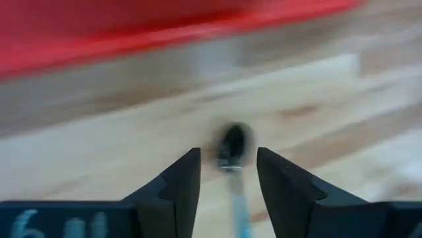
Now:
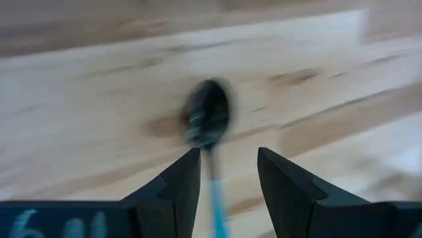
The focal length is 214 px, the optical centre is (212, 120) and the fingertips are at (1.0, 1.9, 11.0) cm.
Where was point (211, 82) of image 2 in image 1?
[233, 121]
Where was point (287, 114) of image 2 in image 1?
[296, 139]
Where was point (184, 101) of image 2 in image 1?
[213, 137]
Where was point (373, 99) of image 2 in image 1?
[373, 120]
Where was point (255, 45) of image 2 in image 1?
[265, 89]
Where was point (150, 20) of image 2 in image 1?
[187, 79]
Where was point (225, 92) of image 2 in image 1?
[244, 128]
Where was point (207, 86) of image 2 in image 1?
[230, 125]
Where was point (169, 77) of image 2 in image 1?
[201, 119]
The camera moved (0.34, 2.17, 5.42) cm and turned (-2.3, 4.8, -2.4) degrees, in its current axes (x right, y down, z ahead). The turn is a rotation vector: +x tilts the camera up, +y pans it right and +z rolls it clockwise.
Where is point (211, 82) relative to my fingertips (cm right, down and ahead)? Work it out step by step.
In image 1: (233, 121)
Lens distortion: small
Corrected for the turn = (233, 121) rotated by (2.3, -4.8, 2.4) degrees = (215, 113)
Parallax in y = 113 - 82 = 31 px
Pixels from centre = 113 - 120 = -7 px
Depth = (focal length × move down - pixels from centre × move ahead) / parallax = (214 × 2.17 - (-7) × 5.42) / 31 = (464.38 - (-37.94)) / 31 = 502.32 / 31 = 16.2 cm
Right of the camera = (x - centre x) × depth / focal length = (211 - 212) × 16.2 / 214 = -0.1 cm
Down from the camera = (y - centre y) × depth / focal length = (82 - 120) × 16.2 / 214 = -2.9 cm
Offset = (right, down, depth) - fingertips = (-0.1, -2.9, 16.2) - (1.0, 1.9, 11.0) = (-1.1, -4.8, 5.2) cm
Between the fingers? no
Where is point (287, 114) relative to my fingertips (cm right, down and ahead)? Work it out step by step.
In image 1: (296, 139)
Lens distortion: small
Corrected for the turn = (296, 139) rotated by (2.3, -4.8, 2.4) degrees = (275, 133)
Parallax in y = 133 - 114 = 19 px
Pixels from centre = 133 - 120 = 13 px
Depth = (focal length × move down - pixels from centre × move ahead) / parallax = (214 × 2.17 - 13 × 5.42) / 19 = (464.38 - 70.46) / 19 = 393.92 / 19 = 20.7 cm
Right of the camera = (x - centre x) × depth / focal length = (287 - 212) × 20.7 / 214 = 7.3 cm
Down from the camera = (y - centre y) × depth / focal length = (114 - 120) × 20.7 / 214 = -0.6 cm
Offset = (right, down, depth) - fingertips = (7.3, -0.6, 20.7) - (1.0, 1.9, 11.0) = (6.3, -2.5, 9.7) cm
Between the fingers? no
